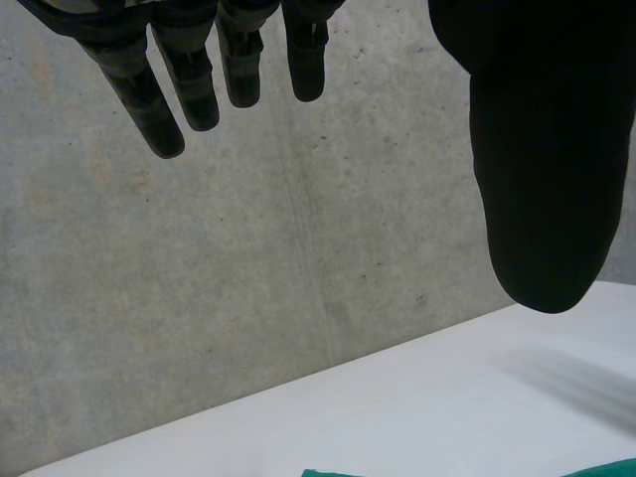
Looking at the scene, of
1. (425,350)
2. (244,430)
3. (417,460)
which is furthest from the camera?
(425,350)

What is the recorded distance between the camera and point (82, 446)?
0.63 m

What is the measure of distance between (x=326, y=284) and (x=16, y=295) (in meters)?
0.50

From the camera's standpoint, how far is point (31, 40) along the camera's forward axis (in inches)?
22.89

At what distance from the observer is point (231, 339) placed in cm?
68.7

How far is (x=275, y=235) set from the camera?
2.302ft

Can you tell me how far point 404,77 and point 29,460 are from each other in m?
0.92

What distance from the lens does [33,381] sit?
60.4cm

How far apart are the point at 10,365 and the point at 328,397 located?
49.4 cm

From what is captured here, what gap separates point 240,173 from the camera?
68.0cm

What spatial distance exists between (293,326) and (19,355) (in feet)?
1.42

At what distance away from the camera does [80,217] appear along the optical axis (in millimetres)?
612

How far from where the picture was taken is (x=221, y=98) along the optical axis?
0.66m

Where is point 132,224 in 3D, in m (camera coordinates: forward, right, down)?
(0.634, -0.304, -0.029)

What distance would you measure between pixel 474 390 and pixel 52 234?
26.60 inches

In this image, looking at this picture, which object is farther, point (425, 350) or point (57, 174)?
point (425, 350)

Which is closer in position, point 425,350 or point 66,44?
point 66,44

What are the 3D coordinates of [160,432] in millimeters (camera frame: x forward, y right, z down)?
(635, -260, 314)

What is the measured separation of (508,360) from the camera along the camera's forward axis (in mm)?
615

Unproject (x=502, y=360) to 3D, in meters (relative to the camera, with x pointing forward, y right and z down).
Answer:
(0.620, 0.293, 0.190)

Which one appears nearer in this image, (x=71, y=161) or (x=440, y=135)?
(x=71, y=161)

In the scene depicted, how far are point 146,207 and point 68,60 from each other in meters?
0.25

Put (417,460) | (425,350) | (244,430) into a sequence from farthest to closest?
(425,350), (244,430), (417,460)
